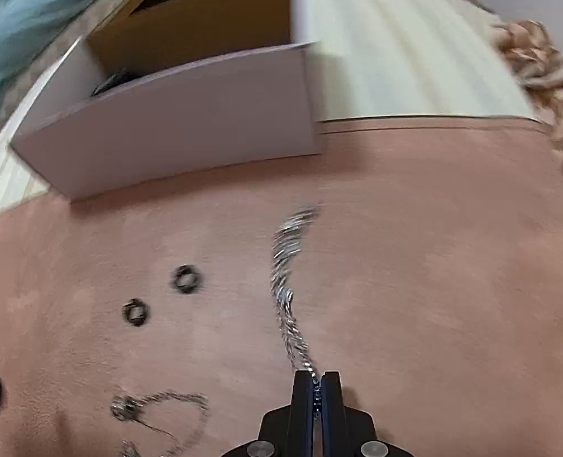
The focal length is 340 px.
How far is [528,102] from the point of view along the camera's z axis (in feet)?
0.622

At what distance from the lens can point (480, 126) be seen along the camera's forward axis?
7.10 inches

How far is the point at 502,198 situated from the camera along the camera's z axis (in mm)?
152

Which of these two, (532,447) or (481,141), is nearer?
(532,447)

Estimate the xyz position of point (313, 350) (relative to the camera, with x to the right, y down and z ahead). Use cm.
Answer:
(1.2, 4.8, 13.1)

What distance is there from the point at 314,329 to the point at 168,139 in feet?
0.416

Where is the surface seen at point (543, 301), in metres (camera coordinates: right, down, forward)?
(0.120, 0.028, 0.122)

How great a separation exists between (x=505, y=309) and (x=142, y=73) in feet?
0.982

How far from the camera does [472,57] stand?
222 mm

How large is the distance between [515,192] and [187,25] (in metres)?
0.248

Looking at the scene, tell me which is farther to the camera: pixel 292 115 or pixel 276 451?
pixel 292 115

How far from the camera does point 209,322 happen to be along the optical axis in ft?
0.477

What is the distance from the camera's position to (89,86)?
228 millimetres

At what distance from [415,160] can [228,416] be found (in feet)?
0.505

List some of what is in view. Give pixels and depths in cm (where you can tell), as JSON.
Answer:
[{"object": "silver chain", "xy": [281, 273]}, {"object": "white cardboard box", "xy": [185, 110], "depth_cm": 16.3}, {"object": "pink mat", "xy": [430, 277], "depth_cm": 13.8}, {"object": "checked cloth", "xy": [553, 76], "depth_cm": 47.1}, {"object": "thin necklace", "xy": [173, 417]}]

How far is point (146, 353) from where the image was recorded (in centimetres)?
14.3

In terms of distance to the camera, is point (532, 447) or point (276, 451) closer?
point (276, 451)

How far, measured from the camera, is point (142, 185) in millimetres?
198
